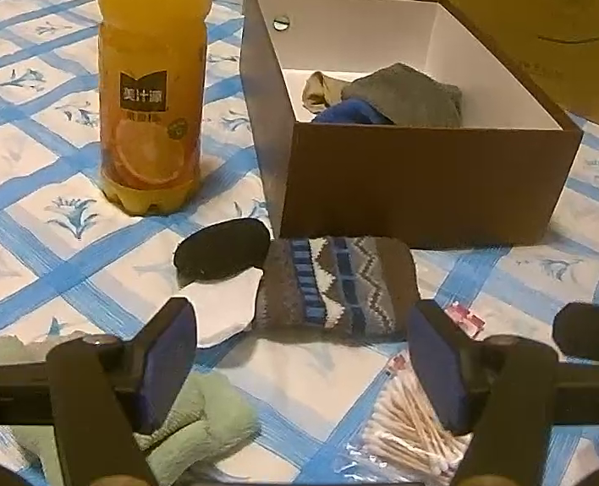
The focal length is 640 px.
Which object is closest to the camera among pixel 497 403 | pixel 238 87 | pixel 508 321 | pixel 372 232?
pixel 497 403

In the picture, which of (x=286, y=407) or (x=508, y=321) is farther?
(x=508, y=321)

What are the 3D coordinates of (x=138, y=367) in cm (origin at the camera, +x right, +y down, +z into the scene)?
(-2.6, 2.0, 9.8)

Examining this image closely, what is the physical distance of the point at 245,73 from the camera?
67.8 centimetres

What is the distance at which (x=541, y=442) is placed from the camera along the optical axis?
71 millimetres

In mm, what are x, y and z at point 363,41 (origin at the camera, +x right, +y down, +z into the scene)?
(79, -247, 747)

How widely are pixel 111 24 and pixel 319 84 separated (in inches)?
12.04

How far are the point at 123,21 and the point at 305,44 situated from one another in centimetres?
35.8

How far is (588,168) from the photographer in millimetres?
661

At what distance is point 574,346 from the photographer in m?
0.199

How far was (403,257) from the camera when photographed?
0.473m

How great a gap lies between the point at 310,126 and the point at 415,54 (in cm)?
40.4

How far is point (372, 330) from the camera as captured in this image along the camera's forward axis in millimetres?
427

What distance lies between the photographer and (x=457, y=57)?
0.699 metres

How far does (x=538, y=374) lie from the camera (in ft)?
0.292

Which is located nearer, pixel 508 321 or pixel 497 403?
pixel 497 403

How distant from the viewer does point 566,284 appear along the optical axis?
0.496 meters

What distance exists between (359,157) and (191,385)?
0.200 m

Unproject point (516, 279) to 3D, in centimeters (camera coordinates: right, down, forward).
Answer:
(17.6, 3.3, 49.4)

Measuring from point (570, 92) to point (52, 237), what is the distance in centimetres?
64.9

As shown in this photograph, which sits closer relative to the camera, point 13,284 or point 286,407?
point 286,407

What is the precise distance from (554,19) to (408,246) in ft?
1.440

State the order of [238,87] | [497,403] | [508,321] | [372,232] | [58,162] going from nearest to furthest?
1. [497,403]
2. [508,321]
3. [372,232]
4. [58,162]
5. [238,87]
